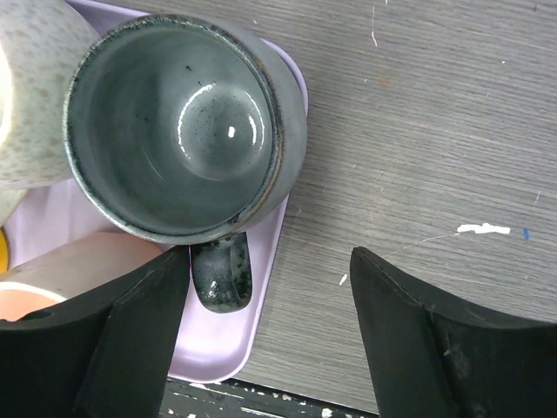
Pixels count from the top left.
From the camera's viewpoint, the farther of the spot at pixel (400, 91) and the spot at pixel (196, 270) is the spot at pixel (400, 91).
From the camera's viewpoint, the farther of the spot at pixel (47, 268) and the spot at pixel (532, 55) is the spot at pixel (532, 55).
From the camera's viewpoint, the farther of the spot at pixel (283, 209) and the spot at pixel (191, 122) is the spot at pixel (283, 209).
